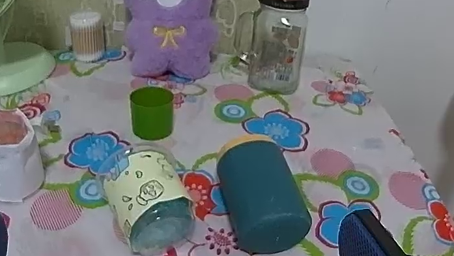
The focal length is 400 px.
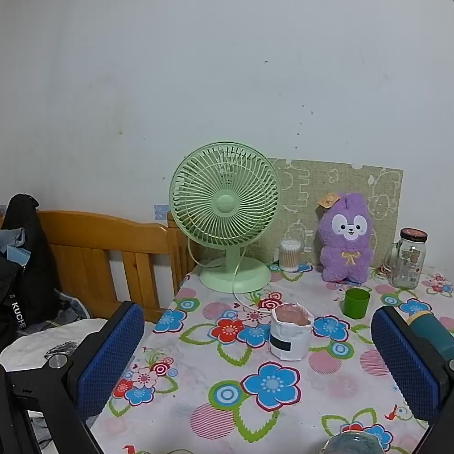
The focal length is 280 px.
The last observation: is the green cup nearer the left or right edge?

right

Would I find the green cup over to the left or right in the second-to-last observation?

left

